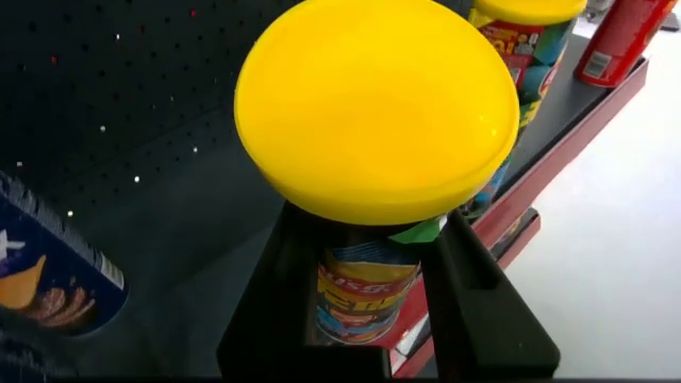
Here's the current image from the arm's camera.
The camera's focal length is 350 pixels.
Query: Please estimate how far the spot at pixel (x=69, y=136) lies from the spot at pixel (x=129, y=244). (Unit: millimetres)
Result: Somewhere around 115 millimetres.
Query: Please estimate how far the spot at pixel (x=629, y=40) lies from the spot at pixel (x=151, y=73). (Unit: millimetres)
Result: Somewhere around 599 millimetres.
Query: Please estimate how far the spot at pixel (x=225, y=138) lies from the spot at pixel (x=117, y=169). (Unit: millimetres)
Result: Somewhere around 125 millimetres.
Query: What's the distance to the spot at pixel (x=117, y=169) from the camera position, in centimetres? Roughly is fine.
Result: It's about 37 centimetres away.
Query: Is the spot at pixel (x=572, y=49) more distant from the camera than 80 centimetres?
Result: No
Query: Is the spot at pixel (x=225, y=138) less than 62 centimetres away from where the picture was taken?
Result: Yes
